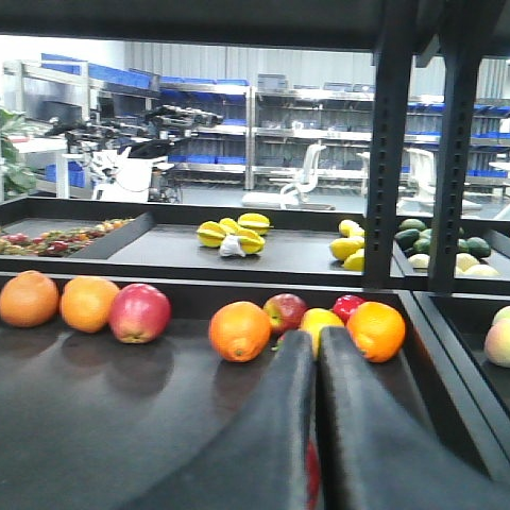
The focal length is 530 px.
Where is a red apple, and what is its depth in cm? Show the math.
Position in the image: (139, 310)
Edges: (139, 284), (139, 342)
Size in pixels = 342 - 284 = 58 px
Real size ~ 9.2 cm
Depth = focal length * real size / size in pixels = 530 * 9.2 / 58 = 84.1 cm
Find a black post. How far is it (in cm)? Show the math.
Position in the image: (396, 37)
Edges: (372, 142), (402, 144)
Size in pixels = sqrt((402 - 372)**2 + (144 - 142)**2) = 30 px
Real size ~ 5.3 cm
Depth = focal length * real size / size in pixels = 530 * 5.3 / 30 = 93.6 cm
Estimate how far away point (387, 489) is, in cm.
6.1
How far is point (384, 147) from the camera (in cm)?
93.6
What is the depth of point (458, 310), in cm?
96.5
